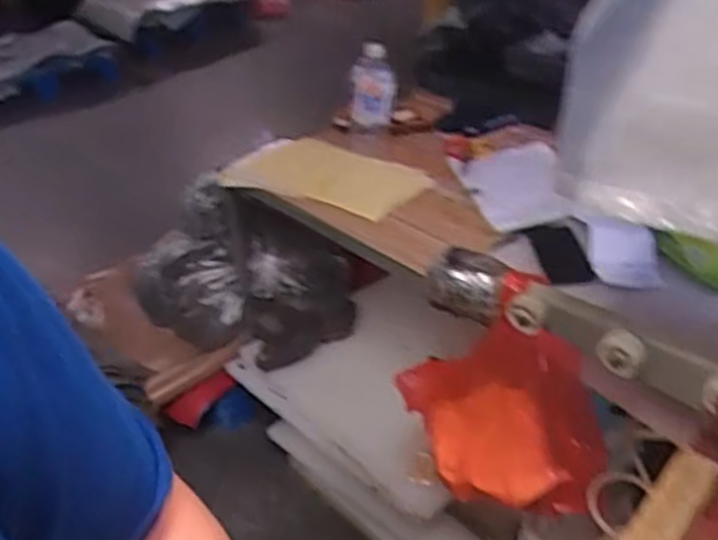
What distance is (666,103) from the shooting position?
20.15 inches

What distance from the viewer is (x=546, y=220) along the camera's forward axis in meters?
1.251

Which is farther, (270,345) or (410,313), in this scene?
(410,313)

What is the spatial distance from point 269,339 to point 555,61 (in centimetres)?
172.1

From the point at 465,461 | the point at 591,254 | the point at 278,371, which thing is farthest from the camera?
the point at 278,371

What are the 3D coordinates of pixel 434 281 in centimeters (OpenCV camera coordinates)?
(8.8, 1.3, 87.1)

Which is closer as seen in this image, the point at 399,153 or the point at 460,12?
the point at 399,153

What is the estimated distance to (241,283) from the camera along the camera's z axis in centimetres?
161.3

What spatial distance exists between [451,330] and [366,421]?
0.388m

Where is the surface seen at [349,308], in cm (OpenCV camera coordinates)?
(-2.2, 8.9, 176.2)

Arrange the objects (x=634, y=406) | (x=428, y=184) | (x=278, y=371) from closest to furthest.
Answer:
(x=634, y=406), (x=428, y=184), (x=278, y=371)

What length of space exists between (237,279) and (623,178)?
115.4 centimetres

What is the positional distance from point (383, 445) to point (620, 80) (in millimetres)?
1009

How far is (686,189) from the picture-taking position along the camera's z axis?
523 mm

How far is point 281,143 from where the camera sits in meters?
1.469

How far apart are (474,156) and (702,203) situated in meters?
0.993

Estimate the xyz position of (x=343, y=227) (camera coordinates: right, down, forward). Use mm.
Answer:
(-26, -72, 1278)

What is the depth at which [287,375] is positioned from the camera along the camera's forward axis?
154.3 centimetres

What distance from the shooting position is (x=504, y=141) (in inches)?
59.11

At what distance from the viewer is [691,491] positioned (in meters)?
0.552

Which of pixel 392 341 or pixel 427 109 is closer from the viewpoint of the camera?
pixel 427 109

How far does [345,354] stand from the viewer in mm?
1509

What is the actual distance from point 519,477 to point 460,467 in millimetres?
82
